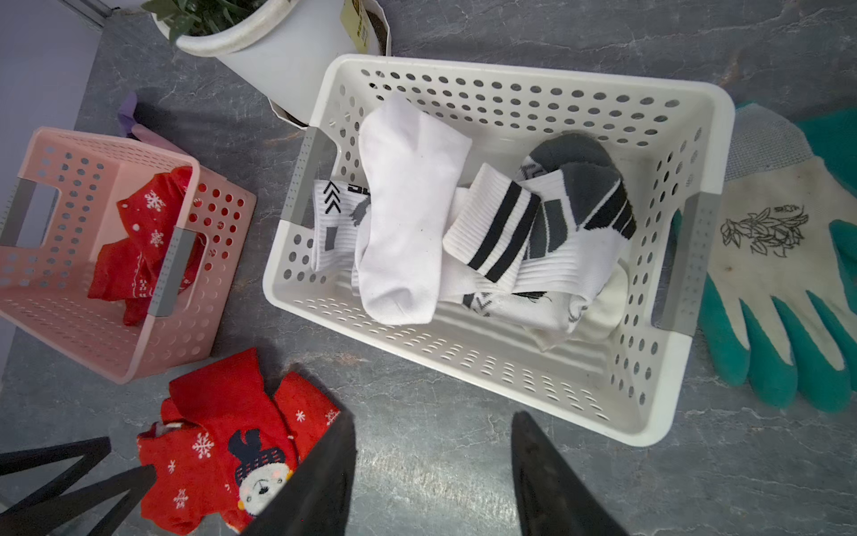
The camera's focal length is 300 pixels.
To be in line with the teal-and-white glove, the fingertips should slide 240 mm to the right.
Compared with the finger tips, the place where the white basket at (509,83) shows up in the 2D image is higher.
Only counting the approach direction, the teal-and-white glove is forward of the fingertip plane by 125 mm.
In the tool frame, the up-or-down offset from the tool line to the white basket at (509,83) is 98 mm up.
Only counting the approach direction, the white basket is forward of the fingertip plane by 195 mm.
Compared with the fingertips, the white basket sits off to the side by 57 mm to the right.
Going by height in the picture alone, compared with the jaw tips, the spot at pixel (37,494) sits lower.
